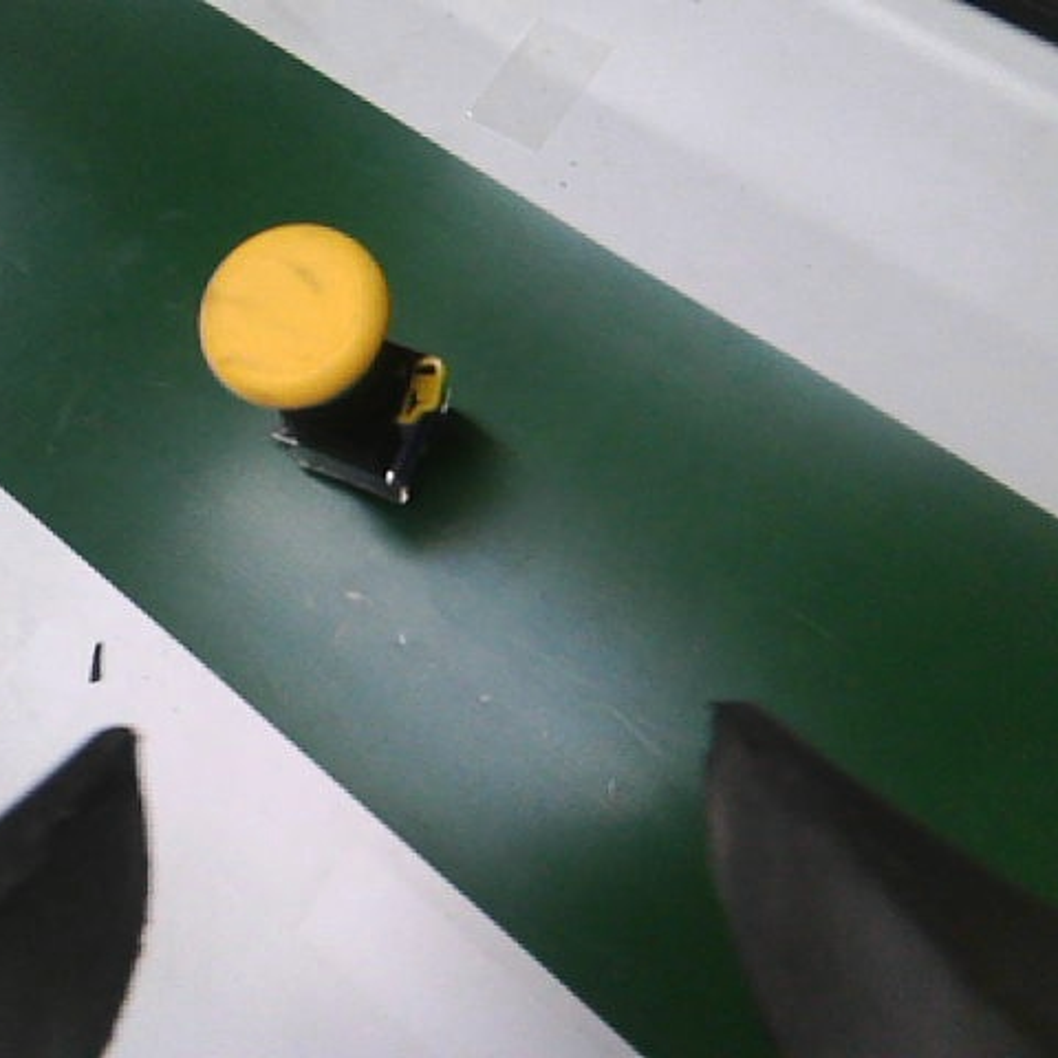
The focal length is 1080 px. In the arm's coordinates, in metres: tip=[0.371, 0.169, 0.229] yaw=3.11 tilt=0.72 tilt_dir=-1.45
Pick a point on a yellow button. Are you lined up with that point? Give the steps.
Yellow button: pixel (294, 318)
Spot straight below the gripper: (527, 855)
Offset right in the image ≈ -0.031 m
Offset up in the image ≈ 0.088 m
Image right, in the arm's axes = (cos(yaw), sin(yaw)) = (cos(3.11), sin(3.11)) = (-1.000, 0.032)
Image up, in the arm's axes = (-sin(yaw), cos(yaw)) = (-0.032, -1.000)
Move = offset right · image right + offset up · image up = -0.031 · (-1.000, 0.032) + 0.088 · (-0.032, -1.000) = (0.028, -0.089) m
Goal = tip + move = (0.371, 0.169) + (0.028, -0.089) = (0.399, 0.080) m
Length of the move = √(0.028² + (-0.089)²) = 0.093 m
Lined up (within 0.02 m)? 0.093 ≥ 0.02, so no
